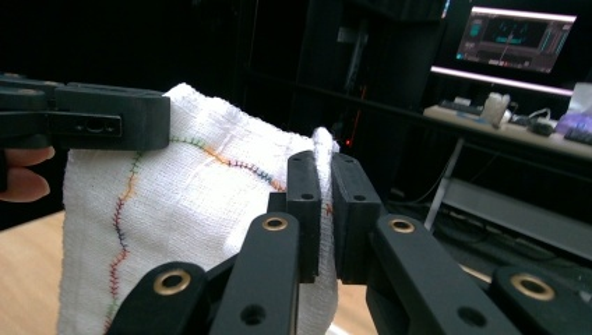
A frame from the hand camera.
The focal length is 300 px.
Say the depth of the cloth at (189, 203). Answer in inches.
5.1 in
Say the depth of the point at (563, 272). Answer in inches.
62.8 in
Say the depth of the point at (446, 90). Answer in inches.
73.8 in
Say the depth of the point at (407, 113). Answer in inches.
42.6 in
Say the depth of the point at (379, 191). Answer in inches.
69.2 in
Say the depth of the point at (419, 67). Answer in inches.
58.8 in
